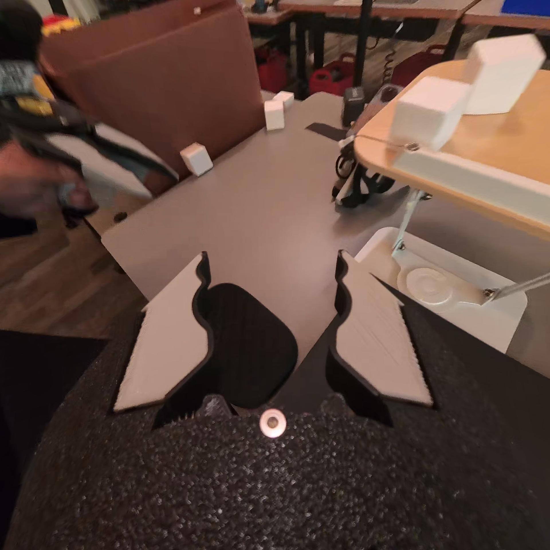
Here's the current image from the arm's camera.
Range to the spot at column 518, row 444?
24.4 centimeters.

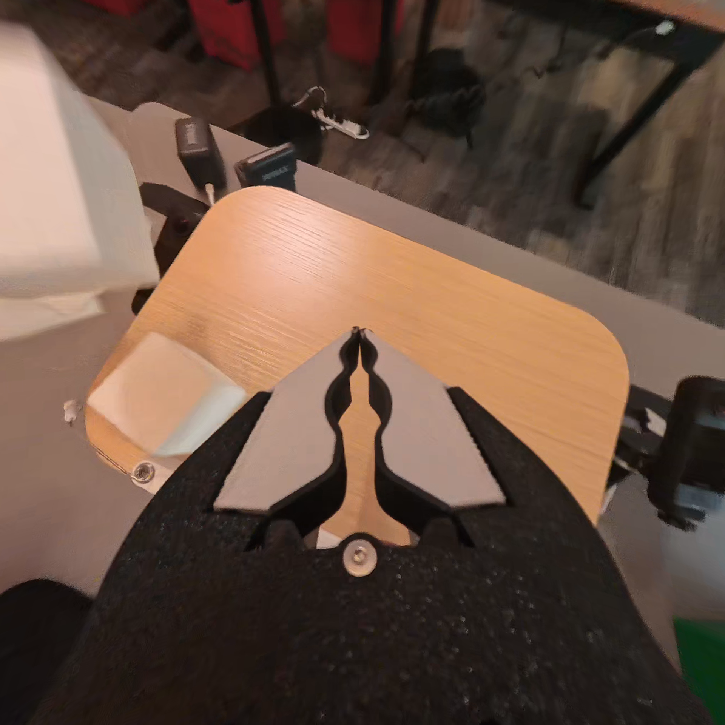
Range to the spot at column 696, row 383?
25.9 centimeters.

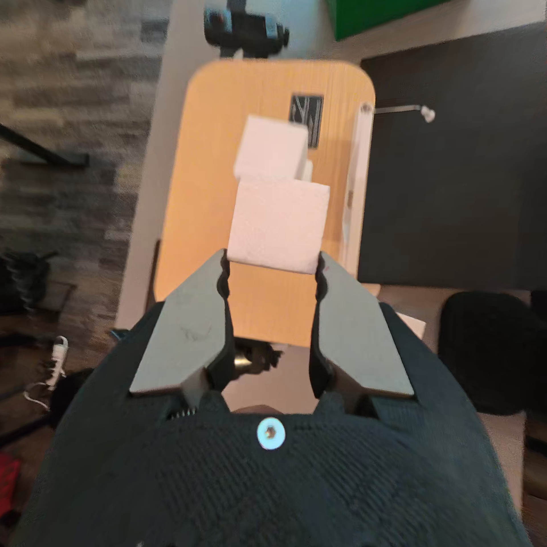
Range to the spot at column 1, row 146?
169.2 centimeters.

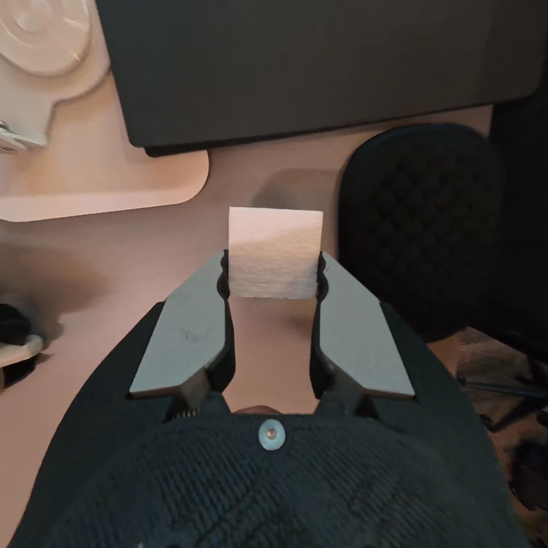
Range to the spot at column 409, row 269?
19.3 centimeters.

